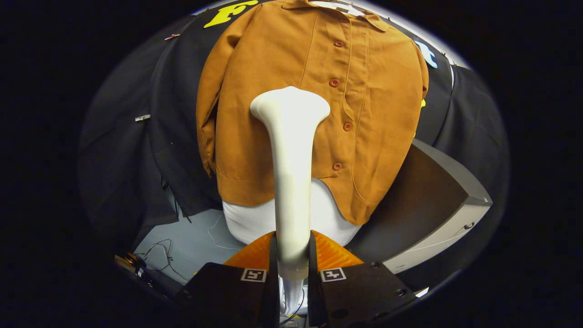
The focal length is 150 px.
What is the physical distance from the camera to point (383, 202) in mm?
269

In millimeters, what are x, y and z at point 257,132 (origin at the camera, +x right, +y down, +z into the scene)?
(-58, -67, 220)

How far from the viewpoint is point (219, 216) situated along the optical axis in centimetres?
119.4

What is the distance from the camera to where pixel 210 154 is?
0.924 feet

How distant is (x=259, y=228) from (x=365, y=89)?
1.236ft

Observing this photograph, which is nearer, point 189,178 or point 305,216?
point 305,216

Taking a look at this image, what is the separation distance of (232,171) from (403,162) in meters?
0.319

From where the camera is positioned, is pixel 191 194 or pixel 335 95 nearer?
pixel 335 95

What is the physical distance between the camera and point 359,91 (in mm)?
188

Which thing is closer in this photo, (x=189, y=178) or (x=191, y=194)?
(x=189, y=178)

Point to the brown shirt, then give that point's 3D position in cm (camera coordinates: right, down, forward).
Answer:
[353,100], at (9.1, -12.5, 19.6)

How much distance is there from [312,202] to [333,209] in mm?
49

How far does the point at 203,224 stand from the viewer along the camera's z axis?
1.082 m

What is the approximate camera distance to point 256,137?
0.223 meters

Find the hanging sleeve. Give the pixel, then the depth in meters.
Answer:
(207, 118), 0.227 meters

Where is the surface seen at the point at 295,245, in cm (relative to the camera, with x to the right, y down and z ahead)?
(0.0, 7.4, 11.2)

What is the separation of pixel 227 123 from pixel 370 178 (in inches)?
10.41

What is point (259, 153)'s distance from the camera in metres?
0.236

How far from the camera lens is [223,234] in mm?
1067

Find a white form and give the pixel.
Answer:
(328, 218)
